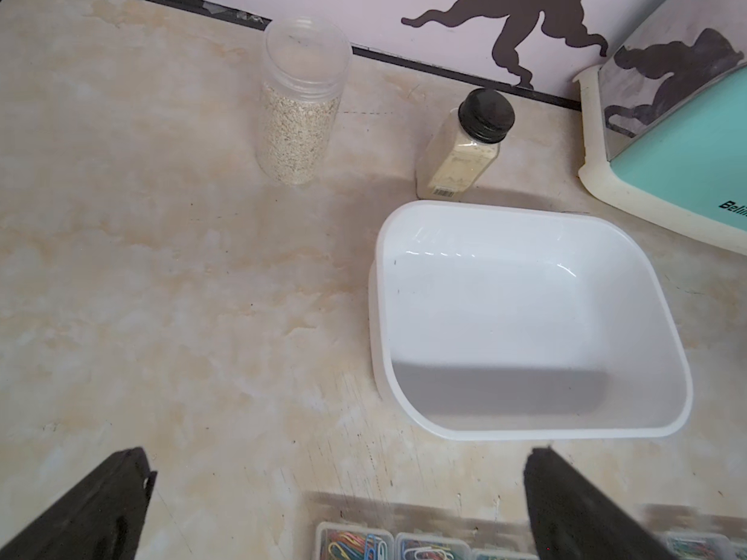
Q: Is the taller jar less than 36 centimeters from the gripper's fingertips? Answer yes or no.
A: yes
